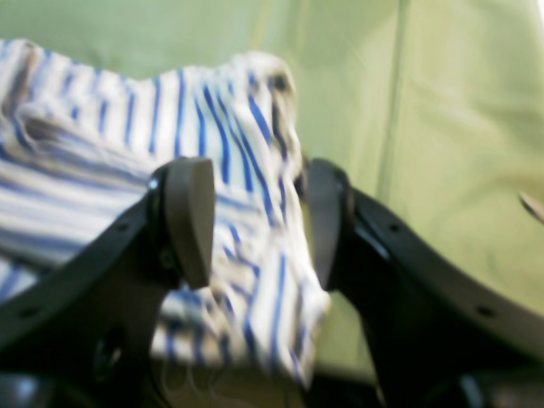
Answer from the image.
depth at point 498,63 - 13.1 inches
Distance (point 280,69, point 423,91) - 7.1 inches
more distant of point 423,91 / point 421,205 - point 423,91
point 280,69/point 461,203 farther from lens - point 461,203
